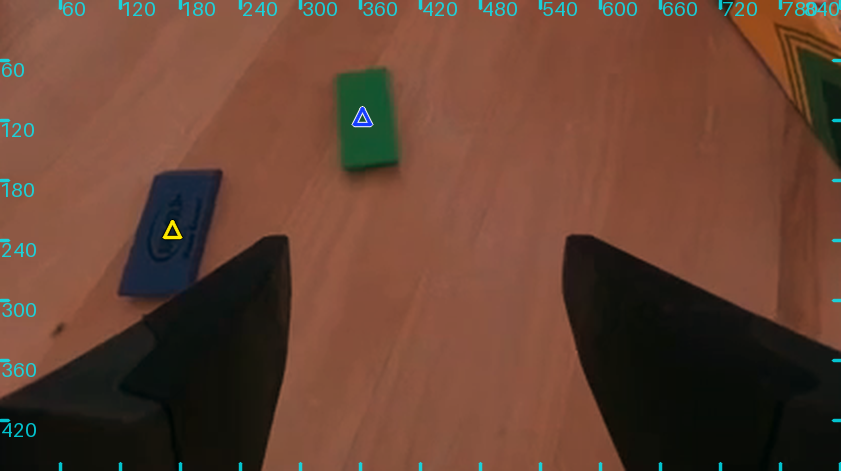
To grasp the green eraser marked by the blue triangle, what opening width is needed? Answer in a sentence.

Edge to edge, the green eraser marked by the blue triangle spans 0.8 inches.

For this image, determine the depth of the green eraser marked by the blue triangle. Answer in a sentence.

The distance from the camera to the green eraser marked by the blue triangle is 8.9 inches.

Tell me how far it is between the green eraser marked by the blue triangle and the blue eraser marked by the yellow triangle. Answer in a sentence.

The green eraser marked by the blue triangle and the blue eraser marked by the yellow triangle are 2.8 inches apart.

